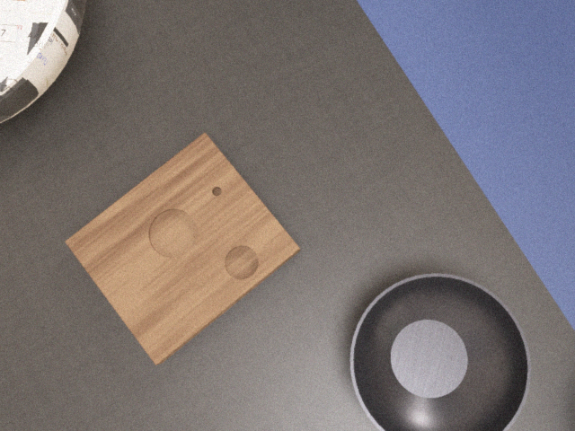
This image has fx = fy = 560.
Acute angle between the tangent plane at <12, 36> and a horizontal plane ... 0 degrees
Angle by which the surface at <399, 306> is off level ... 38 degrees
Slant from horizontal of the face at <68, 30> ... 84 degrees
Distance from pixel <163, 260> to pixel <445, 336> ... 17.7 centimetres
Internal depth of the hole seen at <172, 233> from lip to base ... 0.3 centimetres
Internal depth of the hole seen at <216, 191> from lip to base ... 0.6 centimetres
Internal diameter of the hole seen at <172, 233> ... 3.0 centimetres
